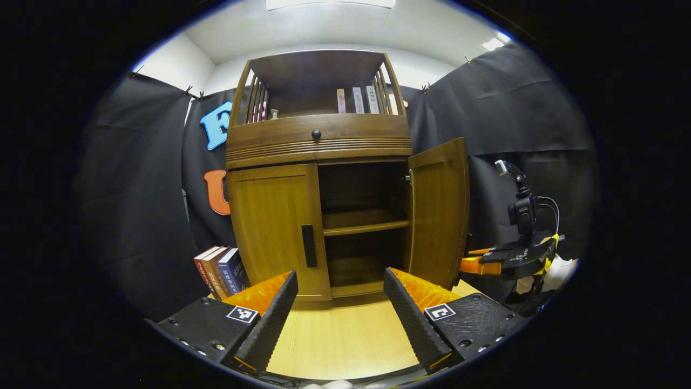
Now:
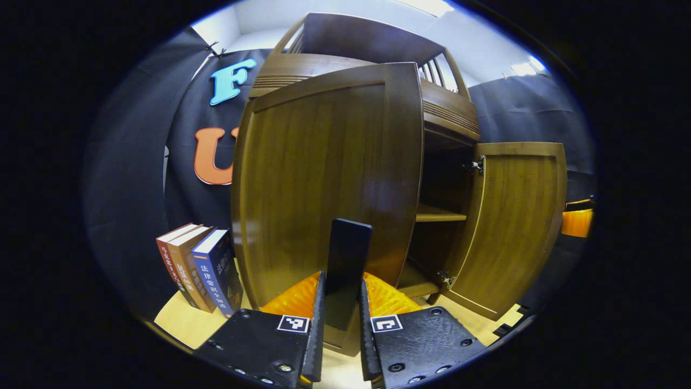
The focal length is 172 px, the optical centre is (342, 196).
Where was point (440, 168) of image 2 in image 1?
[390, 180]
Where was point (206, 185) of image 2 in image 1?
[221, 216]
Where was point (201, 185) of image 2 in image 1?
[217, 216]
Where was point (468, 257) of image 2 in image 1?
[414, 256]
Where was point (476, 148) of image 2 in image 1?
[408, 161]
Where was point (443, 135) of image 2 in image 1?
[368, 161]
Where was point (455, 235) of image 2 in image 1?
[404, 237]
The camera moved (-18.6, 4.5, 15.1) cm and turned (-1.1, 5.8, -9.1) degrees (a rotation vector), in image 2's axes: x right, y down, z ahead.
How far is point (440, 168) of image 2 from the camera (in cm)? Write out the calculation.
In image 1: (390, 180)
Lens distortion: too large to triangulate
Depth by eye ≈ 48.3 cm
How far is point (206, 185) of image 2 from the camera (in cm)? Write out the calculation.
In image 1: (221, 216)
Lens distortion: too large to triangulate
Depth by eye ≈ 57.8 cm
